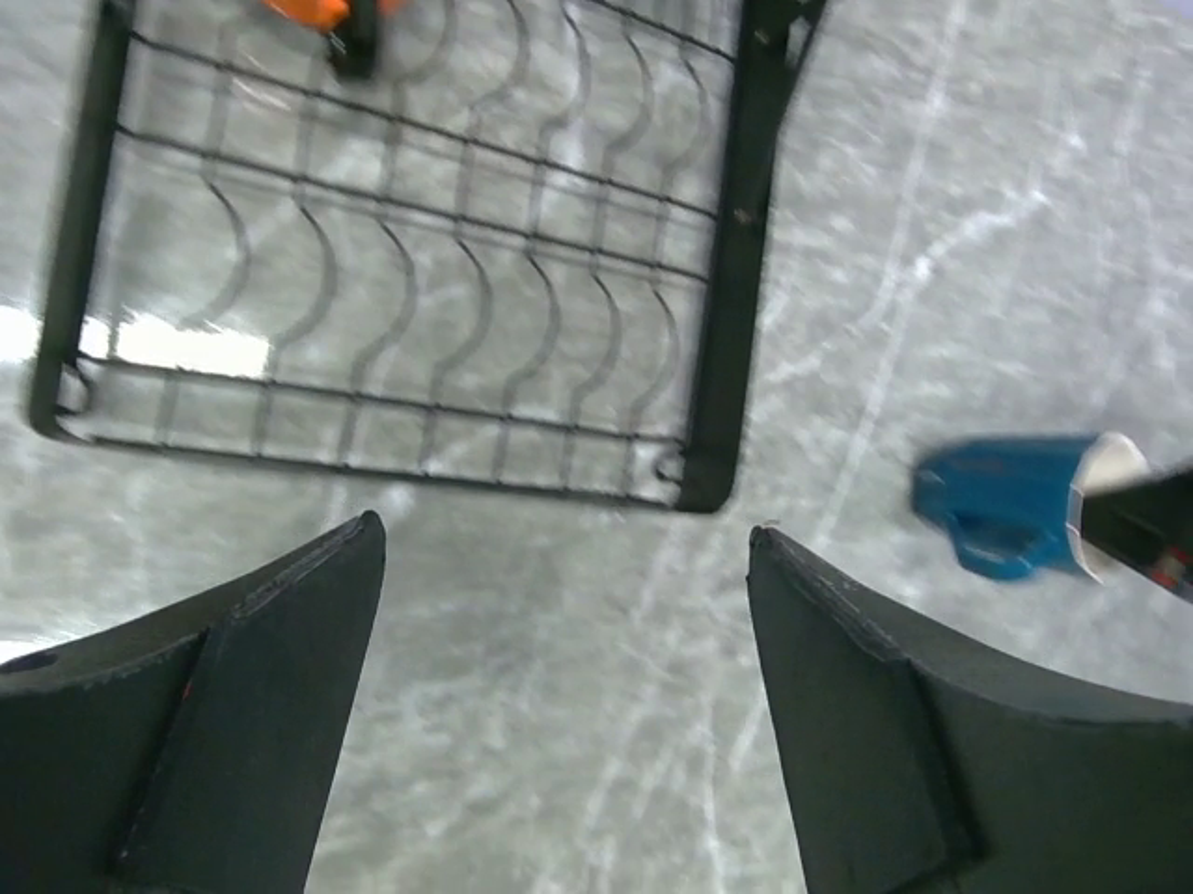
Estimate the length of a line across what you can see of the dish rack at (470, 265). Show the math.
Actual span ≈ 33.6 cm
Edges: (66, 181), (763, 257)
Apparent span = sqrt((763 - 66)^2 + (257 - 181)^2) = 701 px
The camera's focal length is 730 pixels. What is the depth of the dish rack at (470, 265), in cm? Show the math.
Distance from the camera = focal length * actual span / apparent span = 730 * 33.6 / 701 = 35.0 cm
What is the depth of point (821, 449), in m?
0.466
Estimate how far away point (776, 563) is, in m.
0.131
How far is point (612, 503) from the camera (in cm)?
40.4
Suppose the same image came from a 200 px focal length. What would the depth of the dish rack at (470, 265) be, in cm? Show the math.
Distance from the camera = focal length * actual span / apparent span = 200 * 33.6 / 701 = 9.6 cm
